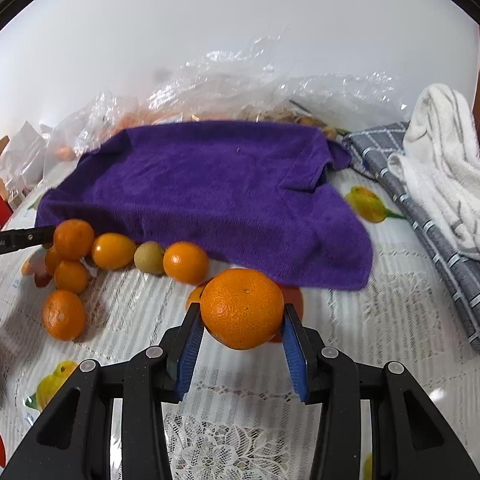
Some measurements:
Operator: Can you see whether the round orange at (242, 304) or the purple towel is farther from the camera?
Robot: The purple towel is more distant.
Operator: I'm curious how wide the round orange at (242, 304) is.
Robot: My estimate is 4.1 cm.
